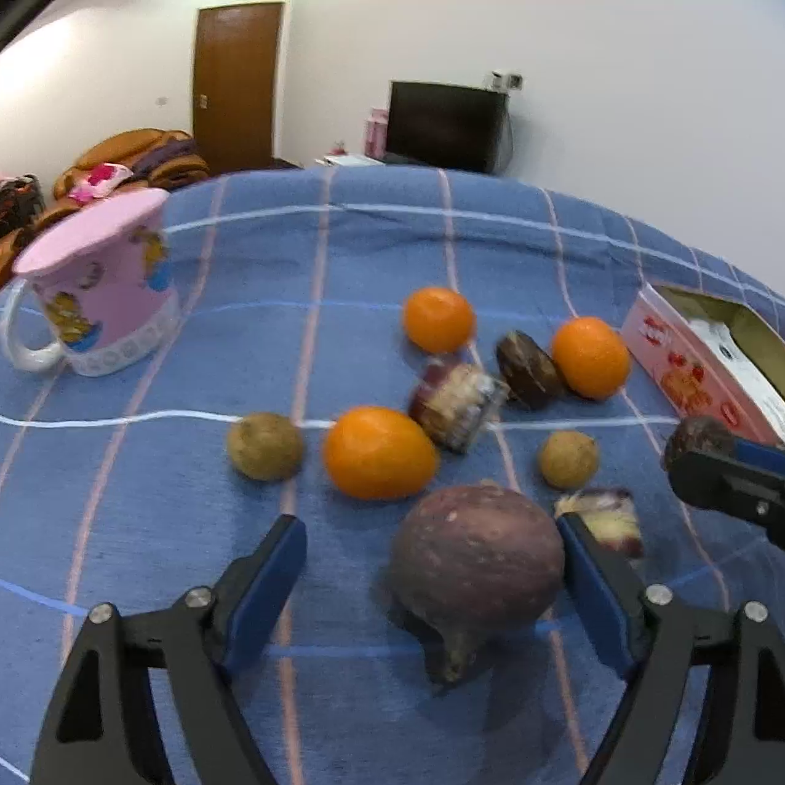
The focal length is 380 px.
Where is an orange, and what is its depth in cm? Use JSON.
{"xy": [379, 453], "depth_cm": 12.2}
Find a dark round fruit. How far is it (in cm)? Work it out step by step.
Pixel: (527, 371)
Opposite edges: (507, 332), (545, 407)
Apparent size = √((545 - 507)² + (407 - 332)²) = 84 px
Physical size ≈ 4.0 cm
Distance = focal length × physical size / apparent size = 380 × 4.0 / 84 = 18.1 cm
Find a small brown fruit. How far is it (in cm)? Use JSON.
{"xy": [266, 446], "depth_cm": 12.5}
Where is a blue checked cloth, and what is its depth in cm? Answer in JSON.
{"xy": [376, 234], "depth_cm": 24.4}
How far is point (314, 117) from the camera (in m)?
2.348
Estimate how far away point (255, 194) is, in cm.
22.9
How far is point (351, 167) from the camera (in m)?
0.248
